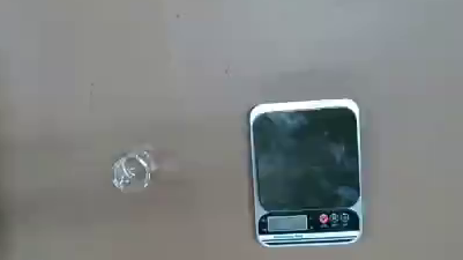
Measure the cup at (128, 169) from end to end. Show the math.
Physical size ≈ 6.5 cm
Opposite edges: (112, 169), (157, 169)
Size in pixels = 157 − 112 = 45 px
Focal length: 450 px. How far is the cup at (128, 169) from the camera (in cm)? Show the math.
Depth = focal length × physical size / size in pixels = 450 × 6.5 / 45 = 65.0 cm
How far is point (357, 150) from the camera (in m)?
0.608
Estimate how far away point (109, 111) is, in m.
0.641
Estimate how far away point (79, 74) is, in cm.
63.7
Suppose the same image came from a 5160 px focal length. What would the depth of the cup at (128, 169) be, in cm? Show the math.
Depth = focal length × physical size / size in pixels = 5160 × 6.5 / 45 = 745.3 cm
